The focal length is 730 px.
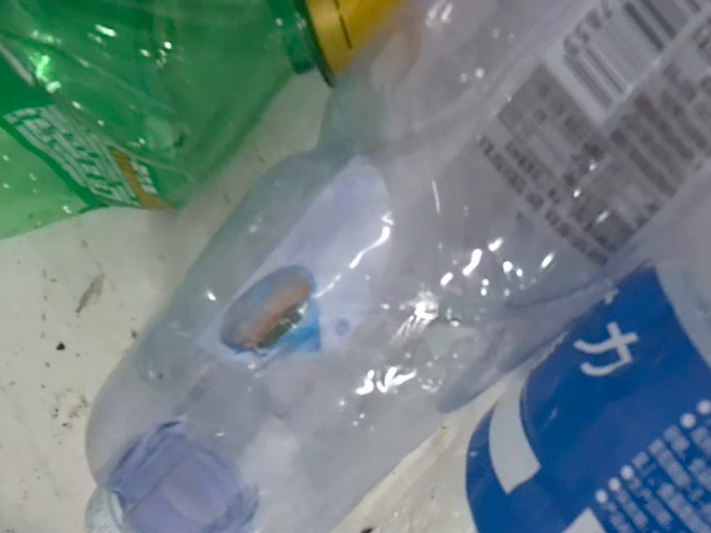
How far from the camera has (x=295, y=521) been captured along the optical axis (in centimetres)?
14.6

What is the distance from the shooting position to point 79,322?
0.210 metres

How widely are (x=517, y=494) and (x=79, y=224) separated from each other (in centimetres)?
13.7

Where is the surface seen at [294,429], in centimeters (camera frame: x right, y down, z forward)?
(-1.1, 2.9, 13.7)

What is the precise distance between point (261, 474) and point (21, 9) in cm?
8.2

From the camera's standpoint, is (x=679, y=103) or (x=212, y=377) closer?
(x=679, y=103)

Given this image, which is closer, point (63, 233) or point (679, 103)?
point (679, 103)

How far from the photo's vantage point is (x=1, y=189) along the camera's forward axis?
0.584 feet

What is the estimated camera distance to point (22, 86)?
159mm

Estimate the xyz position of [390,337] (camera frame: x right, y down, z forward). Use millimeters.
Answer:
(6, 11, 121)

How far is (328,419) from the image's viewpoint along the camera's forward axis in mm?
132

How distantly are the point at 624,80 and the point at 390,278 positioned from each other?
44 mm

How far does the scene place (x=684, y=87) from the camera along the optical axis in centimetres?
9.1

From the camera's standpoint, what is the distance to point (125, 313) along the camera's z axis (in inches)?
8.01

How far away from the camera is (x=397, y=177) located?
11.1cm

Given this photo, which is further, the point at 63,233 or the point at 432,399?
the point at 63,233

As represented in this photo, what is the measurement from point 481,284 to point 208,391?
0.197ft

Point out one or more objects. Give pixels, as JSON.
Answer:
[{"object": "clear blue-labelled bottle", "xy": [670, 483]}]
